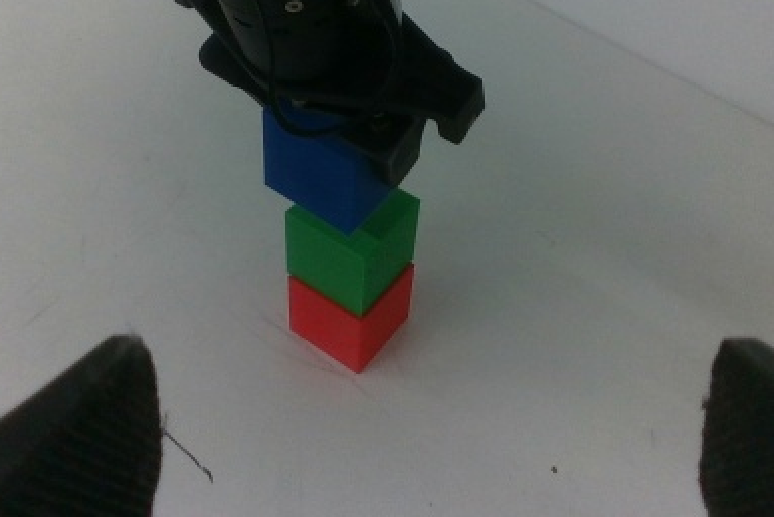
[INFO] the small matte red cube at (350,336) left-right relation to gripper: left
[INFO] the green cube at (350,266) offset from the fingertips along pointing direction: 307 mm
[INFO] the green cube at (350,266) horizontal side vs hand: left
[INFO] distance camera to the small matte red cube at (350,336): 491 mm
